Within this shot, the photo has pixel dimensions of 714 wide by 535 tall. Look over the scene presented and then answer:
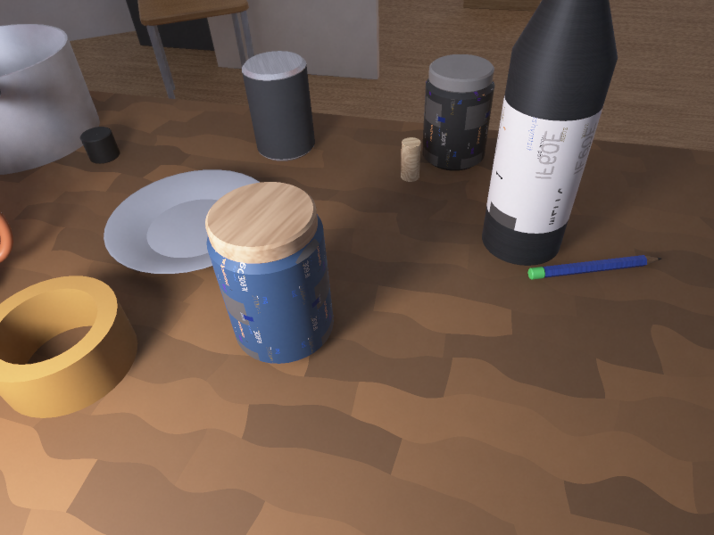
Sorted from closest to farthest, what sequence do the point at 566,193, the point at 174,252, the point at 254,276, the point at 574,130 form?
the point at 254,276
the point at 574,130
the point at 566,193
the point at 174,252

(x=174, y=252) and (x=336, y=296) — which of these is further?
(x=174, y=252)

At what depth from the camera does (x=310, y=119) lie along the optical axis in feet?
2.068

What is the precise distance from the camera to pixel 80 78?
687mm

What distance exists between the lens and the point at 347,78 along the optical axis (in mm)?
2652

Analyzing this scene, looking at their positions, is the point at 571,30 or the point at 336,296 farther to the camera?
the point at 336,296

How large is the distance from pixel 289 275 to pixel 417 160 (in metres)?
0.285

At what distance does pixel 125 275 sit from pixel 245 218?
215 millimetres

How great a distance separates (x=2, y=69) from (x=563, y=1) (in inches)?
29.90

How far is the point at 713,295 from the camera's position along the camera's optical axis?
45.6 cm

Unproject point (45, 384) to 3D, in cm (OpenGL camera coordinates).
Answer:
(-22.2, -8.4, -37.0)

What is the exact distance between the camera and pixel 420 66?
2.724m

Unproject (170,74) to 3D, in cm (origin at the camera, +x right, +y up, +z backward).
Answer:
(-93.1, 96.7, -259.6)

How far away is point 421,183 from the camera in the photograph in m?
0.598

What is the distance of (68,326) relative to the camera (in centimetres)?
45.7

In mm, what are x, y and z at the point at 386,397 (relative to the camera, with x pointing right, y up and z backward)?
(22, -99, -396)

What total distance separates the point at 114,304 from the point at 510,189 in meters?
0.341

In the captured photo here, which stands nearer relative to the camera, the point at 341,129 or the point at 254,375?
the point at 254,375

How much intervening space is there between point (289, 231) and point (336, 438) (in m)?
0.153

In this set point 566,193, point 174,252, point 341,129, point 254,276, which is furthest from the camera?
point 341,129

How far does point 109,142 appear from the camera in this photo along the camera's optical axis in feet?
2.126

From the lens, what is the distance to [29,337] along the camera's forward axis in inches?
17.11

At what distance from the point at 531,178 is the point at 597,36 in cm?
11.4
